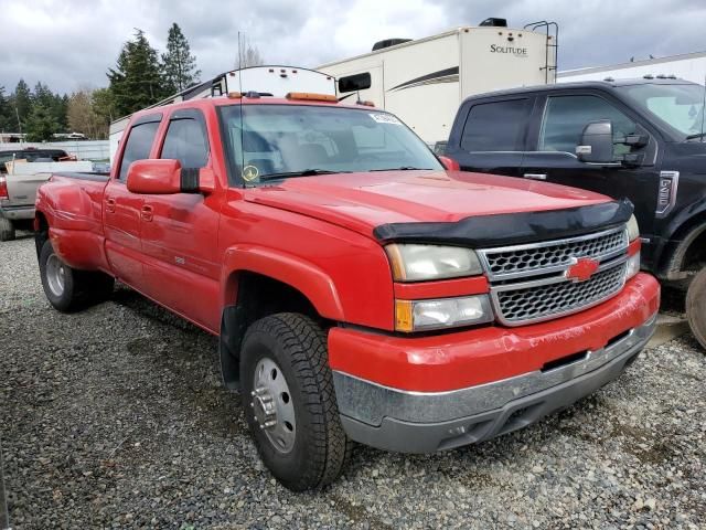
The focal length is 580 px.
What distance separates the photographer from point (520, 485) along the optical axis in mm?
2635

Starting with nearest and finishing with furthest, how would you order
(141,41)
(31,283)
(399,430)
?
(399,430) < (31,283) < (141,41)

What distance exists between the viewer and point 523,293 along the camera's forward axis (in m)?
2.22

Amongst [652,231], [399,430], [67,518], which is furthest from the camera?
[652,231]

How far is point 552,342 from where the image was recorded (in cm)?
221

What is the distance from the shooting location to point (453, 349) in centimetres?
203

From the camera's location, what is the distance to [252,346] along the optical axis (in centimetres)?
264

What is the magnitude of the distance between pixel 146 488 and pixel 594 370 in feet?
6.76

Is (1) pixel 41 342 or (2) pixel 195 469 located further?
(1) pixel 41 342

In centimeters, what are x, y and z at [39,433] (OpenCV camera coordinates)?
(-175, 94, 324)

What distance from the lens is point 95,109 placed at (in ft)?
222

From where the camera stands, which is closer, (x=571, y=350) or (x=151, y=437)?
(x=571, y=350)

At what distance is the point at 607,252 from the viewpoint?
2.55 meters

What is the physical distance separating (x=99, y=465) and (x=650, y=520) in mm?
2531

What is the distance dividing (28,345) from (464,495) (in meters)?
3.83

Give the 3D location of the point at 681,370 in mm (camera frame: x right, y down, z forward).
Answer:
(2161, 694, 3832)

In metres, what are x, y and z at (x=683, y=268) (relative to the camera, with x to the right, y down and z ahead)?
(2.38, 0.03, 4.20)

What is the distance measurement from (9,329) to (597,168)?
520 centimetres

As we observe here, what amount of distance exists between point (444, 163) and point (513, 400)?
2.17 m

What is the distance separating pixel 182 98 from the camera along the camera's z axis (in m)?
10.8

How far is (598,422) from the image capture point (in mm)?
3162

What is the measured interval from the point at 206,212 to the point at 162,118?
1.24 m

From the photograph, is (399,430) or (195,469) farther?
(195,469)
